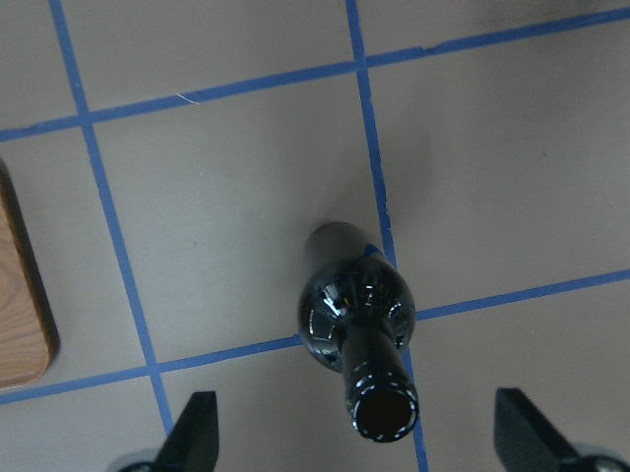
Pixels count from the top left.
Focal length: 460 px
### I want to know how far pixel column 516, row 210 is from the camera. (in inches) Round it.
16 in

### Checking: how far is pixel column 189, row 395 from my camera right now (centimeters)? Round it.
42 cm

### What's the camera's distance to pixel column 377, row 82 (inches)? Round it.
14 in

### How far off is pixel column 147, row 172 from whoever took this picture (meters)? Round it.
0.37 m

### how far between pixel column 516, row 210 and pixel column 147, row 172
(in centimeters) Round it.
32 cm

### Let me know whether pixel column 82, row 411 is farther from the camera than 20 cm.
yes

